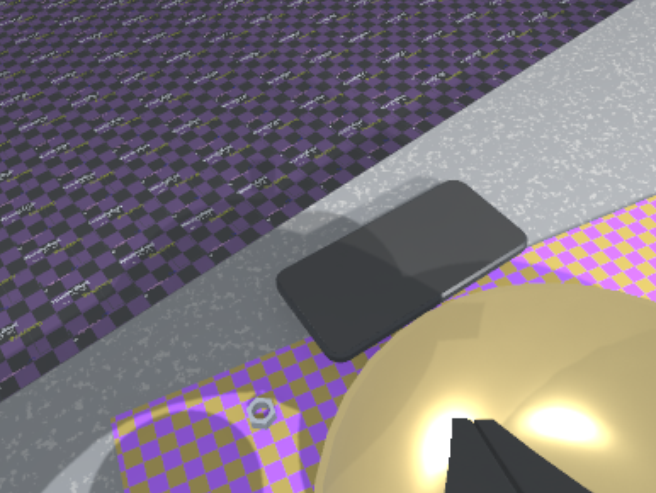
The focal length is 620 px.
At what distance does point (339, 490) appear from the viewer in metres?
0.242

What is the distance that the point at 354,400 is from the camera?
9.78 inches

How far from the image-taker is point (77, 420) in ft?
1.060

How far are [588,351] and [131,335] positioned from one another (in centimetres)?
23.7

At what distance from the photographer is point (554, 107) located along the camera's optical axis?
0.461m

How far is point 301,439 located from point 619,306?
157mm

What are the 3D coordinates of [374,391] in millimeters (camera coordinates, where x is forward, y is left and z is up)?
(262, -19, -59)

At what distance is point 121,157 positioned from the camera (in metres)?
1.764

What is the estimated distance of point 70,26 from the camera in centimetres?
226.4

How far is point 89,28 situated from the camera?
7.375 ft

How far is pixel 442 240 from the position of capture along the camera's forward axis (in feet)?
1.222

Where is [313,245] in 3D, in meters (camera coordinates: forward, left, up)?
(0.388, 0.009, 0.001)
